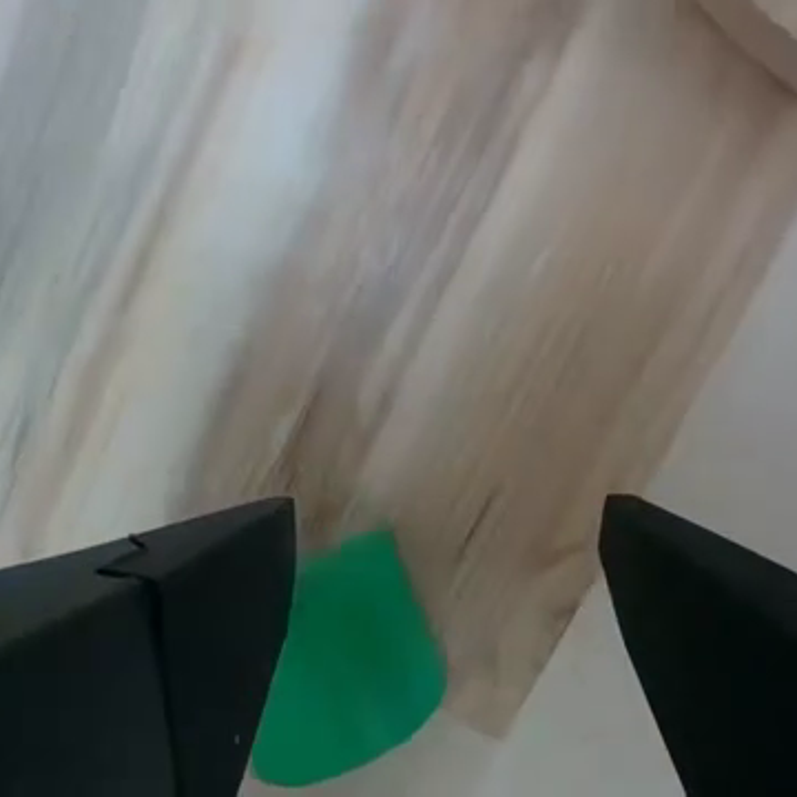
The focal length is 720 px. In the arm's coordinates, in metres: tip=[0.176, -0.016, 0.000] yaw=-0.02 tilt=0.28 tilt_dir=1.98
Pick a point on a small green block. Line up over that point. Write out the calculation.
Small green block: at (342, 663)
Where the gripper would land: (453, 506)
Gap right in the picture ≈ -0.018 m
Gap up in the picture ≈ -0.023 m
Picture right, in the arm's axes = (cos(yaw), sin(yaw)) = (cos(-0.02), sin(-0.02)) = (1.000, -0.020)
Picture up, in the arm's axes = (-sin(yaw), cos(yaw)) = (0.020, 1.000)
Move = gap right · picture right + gap up · picture up = -0.018 · (1.000, -0.020) + (-0.023) · (0.020, 1.000) = (-0.018, -0.023) m
Target = tip + move = (0.176, -0.016) + (-0.018, -0.023) = (0.158, -0.039) m
Distance to move = √((-0.018)² + (-0.023)²) = 0.029 m
Already lined up (within 0.02 m)? 0.029 ≥ 0.02, so no
